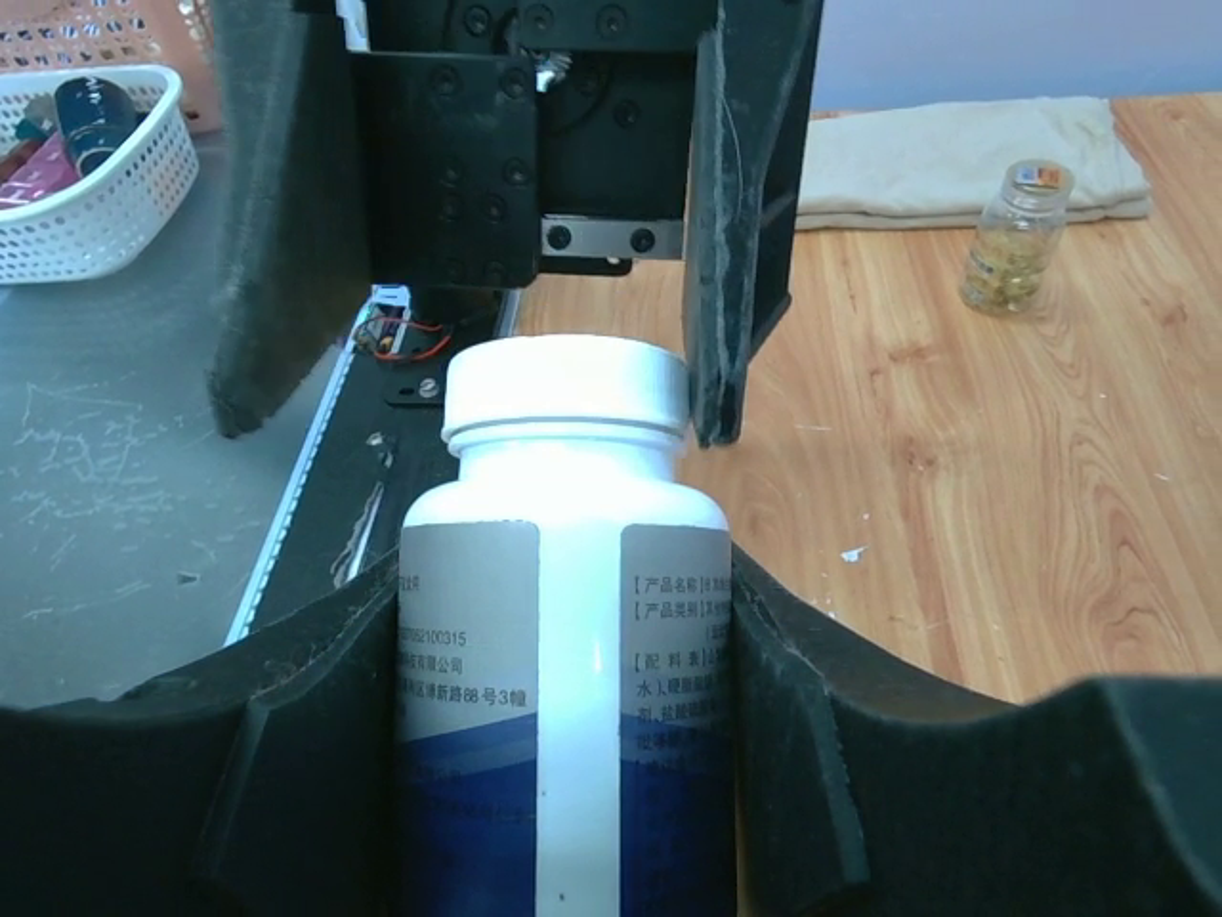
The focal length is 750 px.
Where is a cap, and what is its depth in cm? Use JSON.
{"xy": [562, 392], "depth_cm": 9.8}
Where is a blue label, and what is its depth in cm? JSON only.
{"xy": [470, 812], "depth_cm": 9.0}
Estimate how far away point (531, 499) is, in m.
0.09
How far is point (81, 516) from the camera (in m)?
0.48
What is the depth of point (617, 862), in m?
0.09
